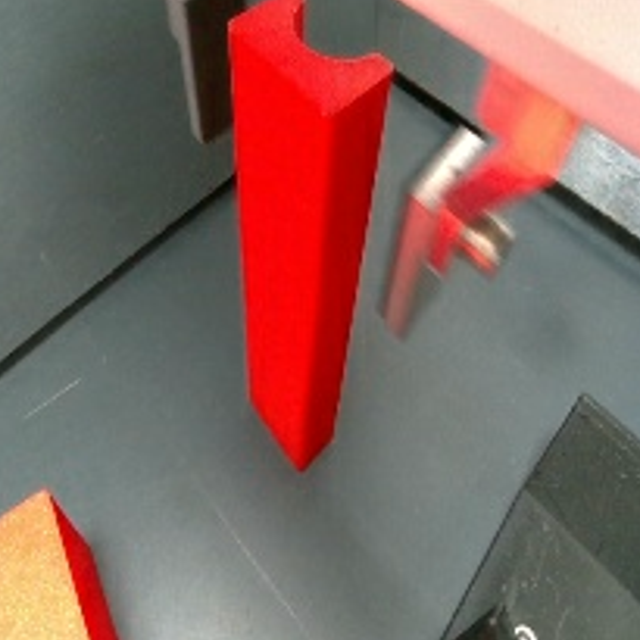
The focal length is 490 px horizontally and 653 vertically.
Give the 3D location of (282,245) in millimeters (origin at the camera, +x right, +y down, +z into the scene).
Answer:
(-11, -17, 146)

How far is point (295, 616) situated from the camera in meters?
0.201

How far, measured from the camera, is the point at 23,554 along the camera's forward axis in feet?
0.506

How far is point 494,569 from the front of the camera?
0.210 meters

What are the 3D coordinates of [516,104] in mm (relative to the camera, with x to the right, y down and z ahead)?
(35, -29, 89)

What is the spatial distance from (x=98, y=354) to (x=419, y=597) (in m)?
0.177

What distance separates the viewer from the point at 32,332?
0.237 metres

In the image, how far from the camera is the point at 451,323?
0.892 ft

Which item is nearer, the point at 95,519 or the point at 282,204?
the point at 282,204

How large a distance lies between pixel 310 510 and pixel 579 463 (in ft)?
0.378

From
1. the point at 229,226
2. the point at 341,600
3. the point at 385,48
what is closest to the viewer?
the point at 341,600

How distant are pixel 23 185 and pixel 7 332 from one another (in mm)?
56

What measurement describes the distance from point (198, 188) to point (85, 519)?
0.150m

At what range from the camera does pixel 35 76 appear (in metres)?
0.231

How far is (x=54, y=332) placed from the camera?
24.9 centimetres

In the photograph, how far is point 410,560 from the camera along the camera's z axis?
0.215 metres

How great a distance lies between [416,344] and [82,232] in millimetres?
184

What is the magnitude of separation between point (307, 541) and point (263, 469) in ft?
0.103

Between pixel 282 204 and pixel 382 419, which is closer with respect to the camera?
pixel 282 204

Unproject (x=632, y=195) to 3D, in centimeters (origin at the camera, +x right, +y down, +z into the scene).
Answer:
(18.2, -5.5, 29.6)

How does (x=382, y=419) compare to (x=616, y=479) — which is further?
(x=382, y=419)

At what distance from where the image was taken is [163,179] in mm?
274

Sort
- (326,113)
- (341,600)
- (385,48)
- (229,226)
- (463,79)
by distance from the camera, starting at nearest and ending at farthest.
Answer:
(326,113) → (341,600) → (229,226) → (463,79) → (385,48)
